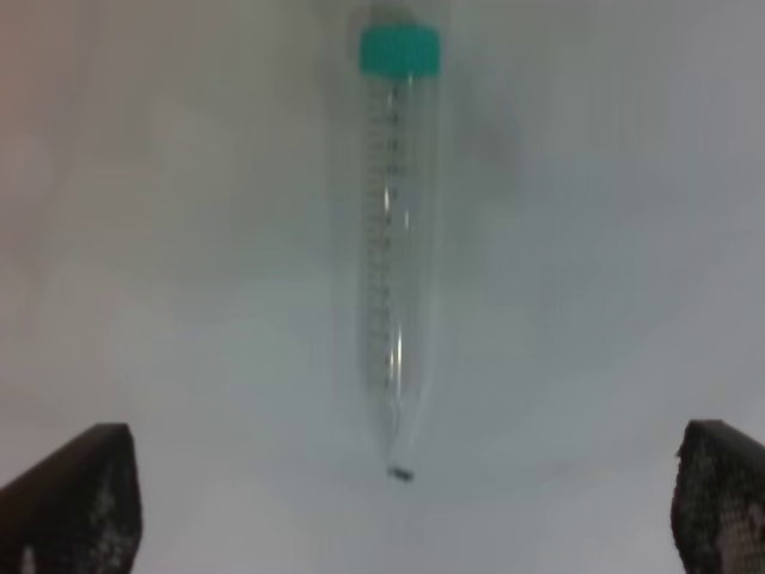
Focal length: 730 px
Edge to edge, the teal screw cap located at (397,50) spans 0.014 meters.
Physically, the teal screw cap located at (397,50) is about 0.021 meters in length.
